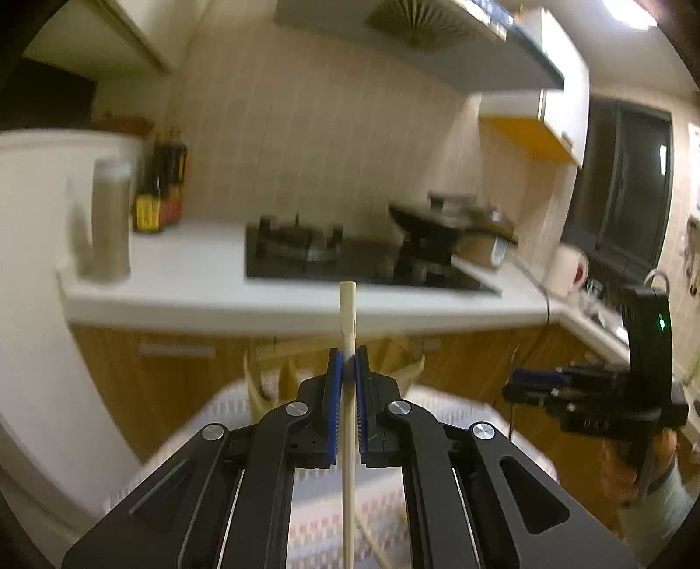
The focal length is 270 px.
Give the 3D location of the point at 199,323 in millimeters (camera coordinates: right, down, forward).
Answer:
(-223, 50, 353)

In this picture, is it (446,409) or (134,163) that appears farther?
(134,163)

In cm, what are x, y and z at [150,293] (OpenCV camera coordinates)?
(-30.1, 0.5, 32.6)

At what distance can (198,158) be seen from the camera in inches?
27.48

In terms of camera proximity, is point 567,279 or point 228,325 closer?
point 228,325

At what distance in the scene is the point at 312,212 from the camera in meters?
0.930

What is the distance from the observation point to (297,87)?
699 mm

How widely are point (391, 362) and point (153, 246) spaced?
1.817ft

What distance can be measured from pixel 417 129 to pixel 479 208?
40.9 cm

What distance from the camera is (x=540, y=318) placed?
73.5cm

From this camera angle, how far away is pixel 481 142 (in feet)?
3.358

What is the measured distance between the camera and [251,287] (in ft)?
1.398

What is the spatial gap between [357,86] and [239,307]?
86.7 cm

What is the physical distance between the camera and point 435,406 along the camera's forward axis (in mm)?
407

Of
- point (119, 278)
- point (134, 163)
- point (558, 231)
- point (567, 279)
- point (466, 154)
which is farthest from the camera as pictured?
point (558, 231)

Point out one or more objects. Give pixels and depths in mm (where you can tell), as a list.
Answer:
- steel canister [110, 219]
- black gas hob [350, 254]: 720 mm
- pale wooden chopstick [349, 315]: 129 mm
- pan [438, 219]: 687 mm
- white fridge [40, 307]
- white counter [184, 280]: 388 mm

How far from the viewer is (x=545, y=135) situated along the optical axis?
0.787 metres

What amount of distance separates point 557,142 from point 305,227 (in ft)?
3.790
